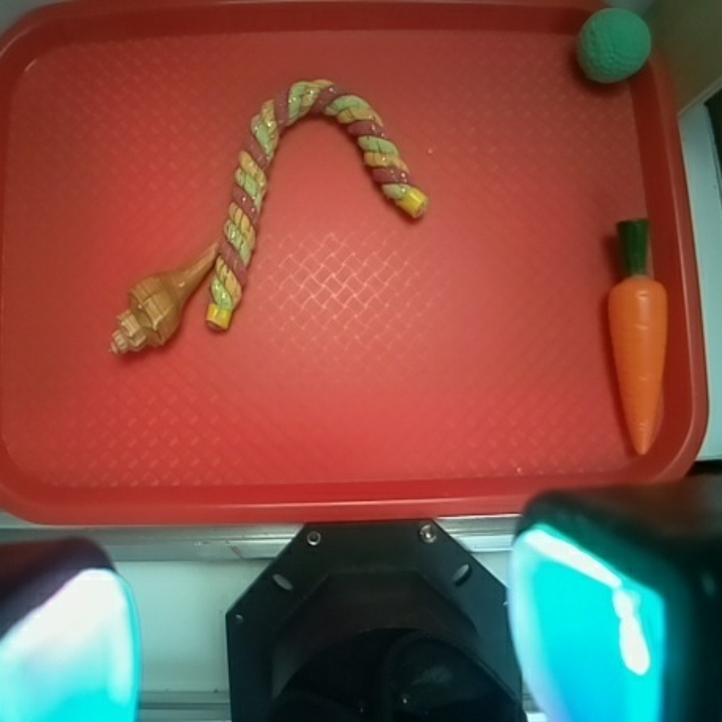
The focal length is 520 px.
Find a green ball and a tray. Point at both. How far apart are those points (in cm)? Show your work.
Green ball: at (615, 43), depth: about 27.3 cm
Tray: at (323, 473), depth: about 28.9 cm
Difference across the image: about 29.1 cm
Depth difference = 28.9 - 27.3 = 1.6 cm
Straight-line distance = sqrt(difference across the image^2 + depth difference^2) = sqrt(29.1^2 + 1.6^2) = 29.1 cm
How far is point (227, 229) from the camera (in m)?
0.287
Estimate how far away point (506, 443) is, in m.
0.293
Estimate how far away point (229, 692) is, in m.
0.256
